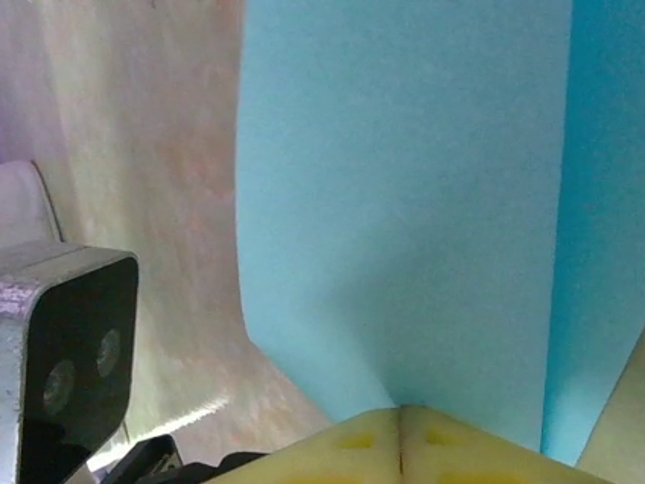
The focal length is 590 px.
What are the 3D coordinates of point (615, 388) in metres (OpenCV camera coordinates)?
(0.048, 0.024, 0.094)

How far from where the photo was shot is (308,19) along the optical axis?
10.8 cm

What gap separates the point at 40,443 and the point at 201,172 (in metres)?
0.110

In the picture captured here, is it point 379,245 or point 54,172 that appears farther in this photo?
point 54,172

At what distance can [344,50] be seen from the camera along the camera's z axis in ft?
0.343

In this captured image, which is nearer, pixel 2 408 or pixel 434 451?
pixel 434 451

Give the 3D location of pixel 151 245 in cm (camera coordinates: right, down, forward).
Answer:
(-7.9, 0.1, 28.7)

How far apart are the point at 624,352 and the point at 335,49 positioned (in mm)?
71

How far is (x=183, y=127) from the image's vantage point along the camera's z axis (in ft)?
0.697

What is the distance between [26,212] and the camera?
0.464m

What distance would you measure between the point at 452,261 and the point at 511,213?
0.58 inches

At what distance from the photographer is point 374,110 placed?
10.4 centimetres

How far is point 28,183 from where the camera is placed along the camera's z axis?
47.1cm

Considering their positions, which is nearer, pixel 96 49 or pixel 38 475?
pixel 38 475

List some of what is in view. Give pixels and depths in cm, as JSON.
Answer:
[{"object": "paper", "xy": [416, 113], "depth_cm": 10.0}]

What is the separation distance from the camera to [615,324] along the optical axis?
0.090m

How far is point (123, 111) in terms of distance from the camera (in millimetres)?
263

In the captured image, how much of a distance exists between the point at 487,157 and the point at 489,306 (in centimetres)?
2.7
